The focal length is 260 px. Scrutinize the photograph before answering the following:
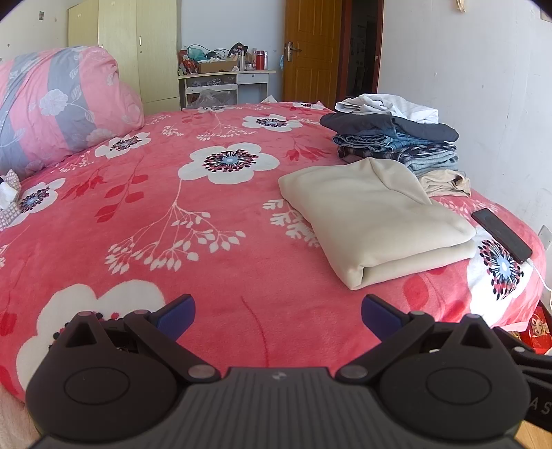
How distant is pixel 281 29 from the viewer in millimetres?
1985

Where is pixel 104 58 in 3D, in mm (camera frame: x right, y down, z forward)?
(-727, -747, 688)

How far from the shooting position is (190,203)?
1.497 feet

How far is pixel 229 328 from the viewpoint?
0.248m

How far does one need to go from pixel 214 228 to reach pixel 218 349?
0.206m

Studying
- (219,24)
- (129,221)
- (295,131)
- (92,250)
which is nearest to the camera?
(92,250)

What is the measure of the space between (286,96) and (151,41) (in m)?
1.375

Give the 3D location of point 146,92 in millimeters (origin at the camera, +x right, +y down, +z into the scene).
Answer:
(-1150, -1270, 1780)

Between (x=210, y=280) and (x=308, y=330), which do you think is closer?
(x=308, y=330)

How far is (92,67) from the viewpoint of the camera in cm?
64.0

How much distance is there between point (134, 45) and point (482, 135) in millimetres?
2633

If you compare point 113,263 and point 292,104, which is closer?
point 113,263

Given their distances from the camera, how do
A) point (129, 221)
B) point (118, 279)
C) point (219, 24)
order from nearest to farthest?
point (118, 279), point (129, 221), point (219, 24)

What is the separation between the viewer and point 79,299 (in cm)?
25.5

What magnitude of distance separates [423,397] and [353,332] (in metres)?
0.213

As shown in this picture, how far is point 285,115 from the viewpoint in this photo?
1.067 meters

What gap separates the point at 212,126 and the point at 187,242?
2.220 feet

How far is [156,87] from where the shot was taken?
70.20 inches

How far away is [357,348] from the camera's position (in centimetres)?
23.2

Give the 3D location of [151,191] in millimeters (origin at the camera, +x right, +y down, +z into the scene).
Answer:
(-273, -98, 503)

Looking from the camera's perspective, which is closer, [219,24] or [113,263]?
[113,263]

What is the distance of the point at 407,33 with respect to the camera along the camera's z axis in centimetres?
126.8

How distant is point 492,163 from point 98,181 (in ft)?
5.650
